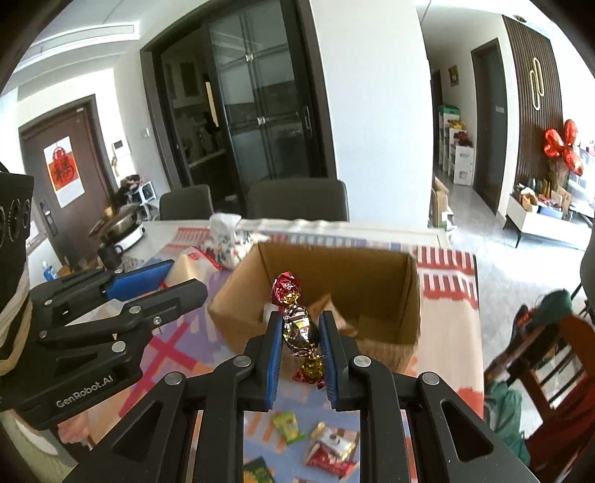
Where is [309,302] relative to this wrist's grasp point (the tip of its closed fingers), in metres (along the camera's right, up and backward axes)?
(0.014, -0.043, -0.259)

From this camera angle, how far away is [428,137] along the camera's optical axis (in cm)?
101.0

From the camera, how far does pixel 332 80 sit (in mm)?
986

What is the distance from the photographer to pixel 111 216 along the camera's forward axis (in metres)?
0.735

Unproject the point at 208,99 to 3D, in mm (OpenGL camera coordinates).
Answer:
(-1344, 2259, -2541)

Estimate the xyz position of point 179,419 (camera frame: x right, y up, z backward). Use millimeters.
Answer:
(-36, -48, -47)

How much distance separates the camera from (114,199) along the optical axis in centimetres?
175.9

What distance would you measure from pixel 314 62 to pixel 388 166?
751mm

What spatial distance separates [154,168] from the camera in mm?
1765

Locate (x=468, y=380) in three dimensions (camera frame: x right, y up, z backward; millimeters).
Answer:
(249, -186, -236)

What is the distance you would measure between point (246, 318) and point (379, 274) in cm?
20.3

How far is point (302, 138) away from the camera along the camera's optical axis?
1365mm

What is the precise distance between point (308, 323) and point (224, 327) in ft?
0.585

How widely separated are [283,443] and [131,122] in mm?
2597

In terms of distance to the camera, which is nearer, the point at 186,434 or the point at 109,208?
the point at 186,434

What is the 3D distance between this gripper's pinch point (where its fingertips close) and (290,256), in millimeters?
216

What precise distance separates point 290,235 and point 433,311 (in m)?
0.410

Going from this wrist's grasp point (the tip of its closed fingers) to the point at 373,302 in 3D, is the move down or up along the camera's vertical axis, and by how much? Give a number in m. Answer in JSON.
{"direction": "down", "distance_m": 0.037}

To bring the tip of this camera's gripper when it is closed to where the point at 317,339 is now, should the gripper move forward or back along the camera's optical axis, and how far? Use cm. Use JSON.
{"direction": "back", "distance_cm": 2.2}

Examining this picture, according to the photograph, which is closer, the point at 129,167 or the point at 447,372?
the point at 447,372

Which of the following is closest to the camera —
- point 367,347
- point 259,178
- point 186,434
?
point 186,434

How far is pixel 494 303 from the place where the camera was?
42.76 inches

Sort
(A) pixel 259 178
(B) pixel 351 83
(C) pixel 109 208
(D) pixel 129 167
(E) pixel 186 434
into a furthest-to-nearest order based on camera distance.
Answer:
(D) pixel 129 167 → (A) pixel 259 178 → (B) pixel 351 83 → (C) pixel 109 208 → (E) pixel 186 434

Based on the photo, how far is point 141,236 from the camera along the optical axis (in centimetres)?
84.4

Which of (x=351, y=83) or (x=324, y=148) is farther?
(x=324, y=148)

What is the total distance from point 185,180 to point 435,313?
2.240 metres

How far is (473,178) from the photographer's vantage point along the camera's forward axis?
252.3 cm
